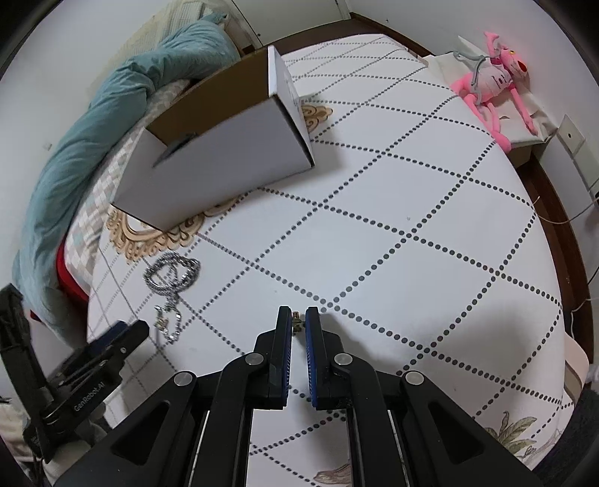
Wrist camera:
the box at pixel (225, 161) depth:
15.1cm
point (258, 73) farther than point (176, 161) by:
4.0cm
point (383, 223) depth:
13.7cm
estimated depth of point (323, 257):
14.5cm
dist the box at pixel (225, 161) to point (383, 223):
11.7cm
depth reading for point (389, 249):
13.1cm
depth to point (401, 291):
12.0cm
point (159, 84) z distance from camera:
54.1cm
